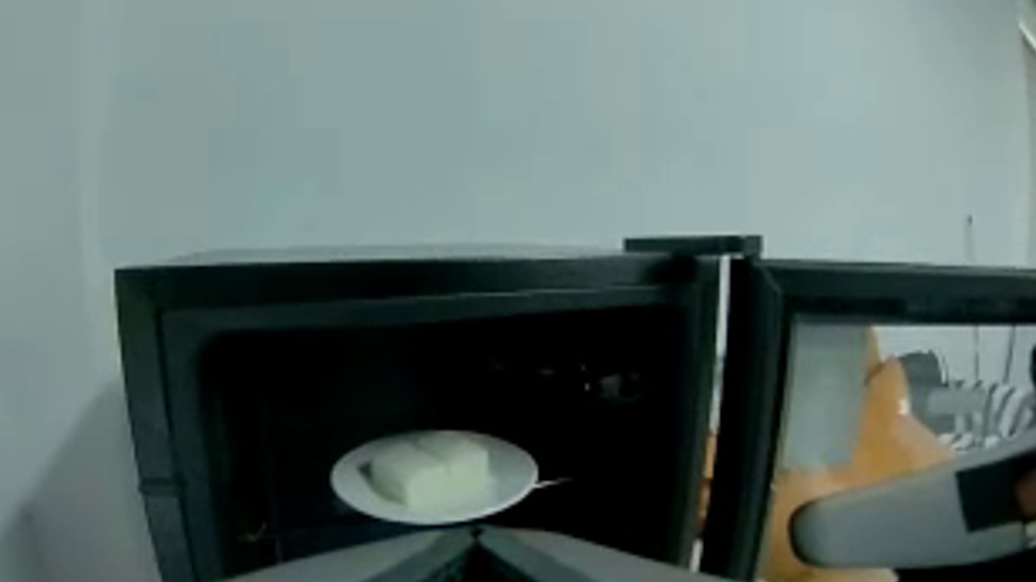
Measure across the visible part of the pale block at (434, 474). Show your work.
Physical size ≈ 8.7 cm
Edges: (368, 474), (489, 474)
Size in the image = 489 - 368 = 121 px
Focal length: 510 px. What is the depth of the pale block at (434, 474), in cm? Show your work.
Distance from the camera = focal length * physical size / size in the image = 510 * 8.7 / 121 = 36.7 cm
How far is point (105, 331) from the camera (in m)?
0.578
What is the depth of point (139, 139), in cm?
57.8
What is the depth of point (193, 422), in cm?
22.9
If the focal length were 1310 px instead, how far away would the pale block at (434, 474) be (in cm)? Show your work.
Distance from the camera = focal length * physical size / size in the image = 1310 * 8.7 / 121 = 94.2 cm
